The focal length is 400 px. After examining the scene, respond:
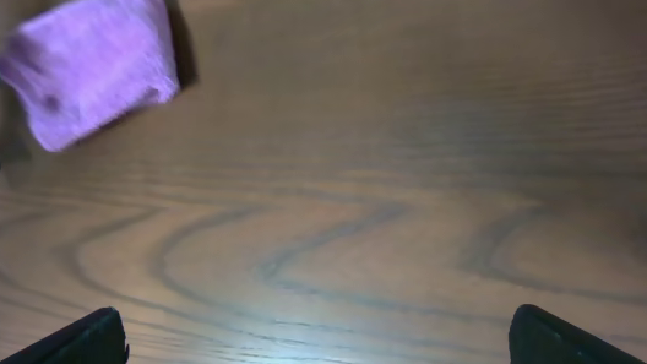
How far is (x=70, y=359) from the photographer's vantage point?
75 millimetres

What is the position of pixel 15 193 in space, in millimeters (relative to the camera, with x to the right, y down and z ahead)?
(-296, 11, 369)

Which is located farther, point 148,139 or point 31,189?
point 31,189

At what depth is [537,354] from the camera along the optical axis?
0.266 feet

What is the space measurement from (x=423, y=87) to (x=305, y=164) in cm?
9.7

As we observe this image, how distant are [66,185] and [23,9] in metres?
0.229

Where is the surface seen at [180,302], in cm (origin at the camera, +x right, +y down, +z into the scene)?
(-10.7, 9.0, 29.2)

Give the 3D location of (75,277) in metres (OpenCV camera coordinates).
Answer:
(-0.210, 0.081, 0.326)

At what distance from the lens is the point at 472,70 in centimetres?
26.8

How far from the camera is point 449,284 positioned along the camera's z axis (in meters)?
0.243

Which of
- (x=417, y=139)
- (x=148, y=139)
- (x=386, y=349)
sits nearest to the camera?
(x=386, y=349)

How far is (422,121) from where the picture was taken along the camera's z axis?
0.271 metres

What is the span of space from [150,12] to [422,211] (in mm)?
271

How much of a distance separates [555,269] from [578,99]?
10.3 centimetres

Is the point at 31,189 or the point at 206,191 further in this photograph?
the point at 31,189

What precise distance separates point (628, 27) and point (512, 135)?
0.093 meters

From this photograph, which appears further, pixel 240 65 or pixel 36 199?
pixel 36 199

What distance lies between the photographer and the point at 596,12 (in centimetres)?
25.4

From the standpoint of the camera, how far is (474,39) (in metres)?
0.273

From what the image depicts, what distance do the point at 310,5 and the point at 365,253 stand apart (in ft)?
0.651

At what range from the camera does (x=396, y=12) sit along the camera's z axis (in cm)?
29.4

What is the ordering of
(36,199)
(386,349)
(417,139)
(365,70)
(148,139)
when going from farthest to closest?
1. (36,199)
2. (148,139)
3. (365,70)
4. (417,139)
5. (386,349)

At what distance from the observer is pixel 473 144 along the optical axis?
0.844 ft
